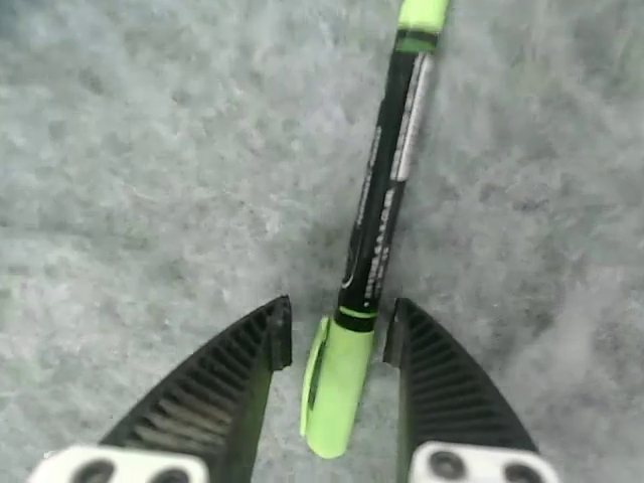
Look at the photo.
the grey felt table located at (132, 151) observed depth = 115 mm
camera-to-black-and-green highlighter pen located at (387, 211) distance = 113 mm
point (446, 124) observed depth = 116 mm
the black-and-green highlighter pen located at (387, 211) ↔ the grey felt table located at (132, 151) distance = 66 mm
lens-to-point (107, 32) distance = 108 mm
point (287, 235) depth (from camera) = 122 mm
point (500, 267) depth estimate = 124 mm
